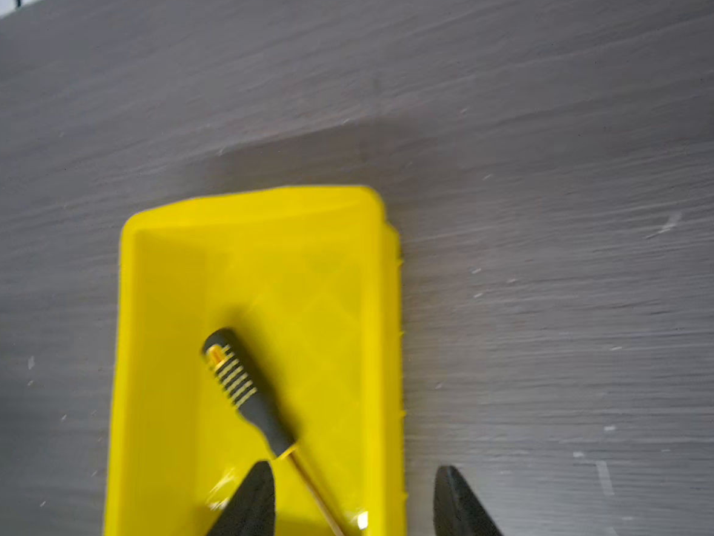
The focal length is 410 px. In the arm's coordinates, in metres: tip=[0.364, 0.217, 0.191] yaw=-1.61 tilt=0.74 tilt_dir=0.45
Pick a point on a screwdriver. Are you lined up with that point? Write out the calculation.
Screwdriver: at (231, 363)
Where the gripper would land if it went straight down: (467, 381)
Offset right in the picture ≈ -0.150 m
Offset up in the picture ≈ 0.009 m
Picture right, in the arm's axes = (cos(yaw), sin(yaw)) = (cos(-1.61), sin(-1.61)) = (-0.039, -0.999)
Picture up, in the arm's axes = (-sin(yaw), cos(yaw)) = (0.999, -0.039)
Move = offset right × picture right + offset up × picture up = -0.150 × (-0.039, -0.999) + 0.009 × (0.999, -0.039) = (0.015, 0.149) m
Target = tip + move = (0.364, 0.217) + (0.015, 0.149) = (0.379, 0.366) m
Distance to move = √(0.015² + 0.149²) = 0.150 m
Lined up (within 0.02 m)? 0.150 ≥ 0.02, so no
